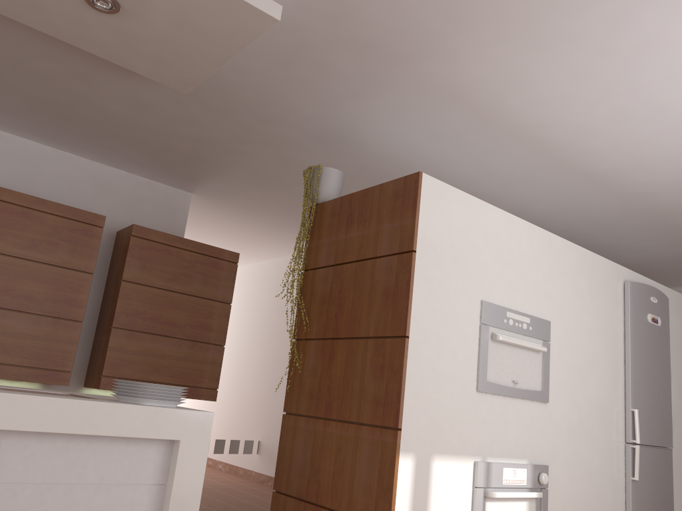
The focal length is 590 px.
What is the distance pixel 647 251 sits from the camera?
5.23 metres

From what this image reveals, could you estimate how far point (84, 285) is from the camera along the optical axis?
4.08 metres

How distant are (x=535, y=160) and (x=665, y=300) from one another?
1.53 metres

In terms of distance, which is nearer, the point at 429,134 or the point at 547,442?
the point at 547,442

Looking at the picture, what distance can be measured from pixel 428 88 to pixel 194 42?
1182 mm

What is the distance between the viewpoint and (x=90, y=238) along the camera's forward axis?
4.15m

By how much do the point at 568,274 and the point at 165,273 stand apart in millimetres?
2843

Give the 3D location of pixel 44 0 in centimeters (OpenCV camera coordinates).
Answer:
(-124, -106, 246)

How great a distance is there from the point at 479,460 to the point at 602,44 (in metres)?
1.98

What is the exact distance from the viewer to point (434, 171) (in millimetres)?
4069

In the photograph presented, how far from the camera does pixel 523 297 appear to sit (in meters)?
3.24

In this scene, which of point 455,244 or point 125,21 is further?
point 455,244

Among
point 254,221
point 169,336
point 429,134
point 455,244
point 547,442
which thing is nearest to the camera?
point 455,244

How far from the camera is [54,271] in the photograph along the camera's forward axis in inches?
156

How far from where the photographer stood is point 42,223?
13.0 feet

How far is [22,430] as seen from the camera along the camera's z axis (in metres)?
1.68

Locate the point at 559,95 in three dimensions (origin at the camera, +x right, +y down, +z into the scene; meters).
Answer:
(1.10, -0.81, 2.97)

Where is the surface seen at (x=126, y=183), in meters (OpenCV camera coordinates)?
(-1.72, -0.57, 4.73)

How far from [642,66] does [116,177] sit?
3746mm

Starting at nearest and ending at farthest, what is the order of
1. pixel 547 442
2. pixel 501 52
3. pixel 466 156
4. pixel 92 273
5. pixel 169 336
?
pixel 501 52
pixel 547 442
pixel 466 156
pixel 92 273
pixel 169 336

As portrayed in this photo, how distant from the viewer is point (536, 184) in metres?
4.09

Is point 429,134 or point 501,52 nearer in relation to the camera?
point 501,52

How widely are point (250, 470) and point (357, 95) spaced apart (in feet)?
15.2
